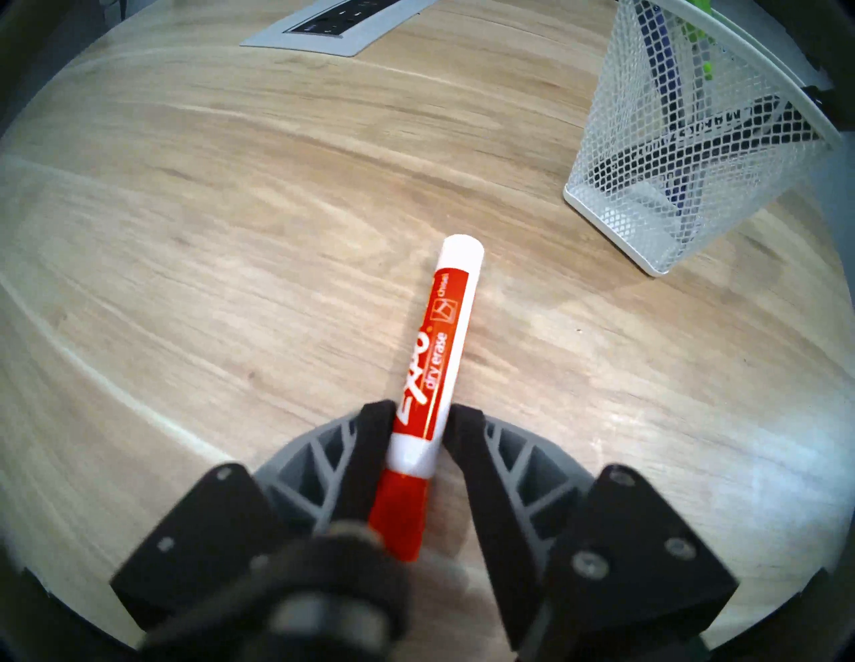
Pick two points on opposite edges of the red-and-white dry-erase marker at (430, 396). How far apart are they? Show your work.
Actual size: about 1.6 cm
Edges: (404, 391), (450, 401)
Apparent size = sqrt((450 - 404)^2 + (401 - 391)^2) = 47 px
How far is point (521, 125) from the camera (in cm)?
19.8
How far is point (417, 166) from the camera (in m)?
0.172
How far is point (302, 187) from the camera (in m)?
0.159
